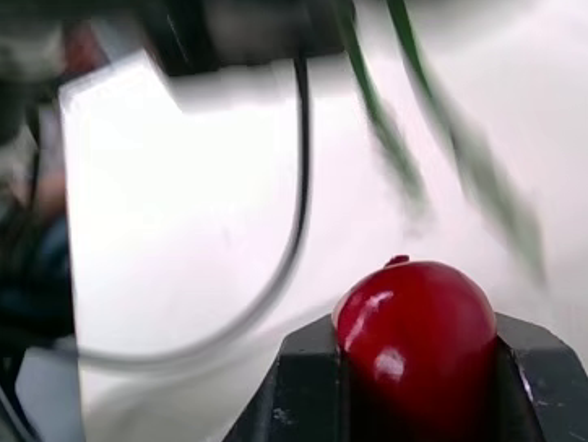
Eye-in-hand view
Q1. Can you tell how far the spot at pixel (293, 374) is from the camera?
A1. 7.5 cm.

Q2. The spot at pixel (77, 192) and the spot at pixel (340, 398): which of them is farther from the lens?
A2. The spot at pixel (77, 192).

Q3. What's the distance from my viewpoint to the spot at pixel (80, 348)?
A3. 38.0 cm.

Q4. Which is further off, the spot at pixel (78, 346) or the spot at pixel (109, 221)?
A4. The spot at pixel (109, 221).

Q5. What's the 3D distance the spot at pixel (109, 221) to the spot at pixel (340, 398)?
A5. 42.6 cm.

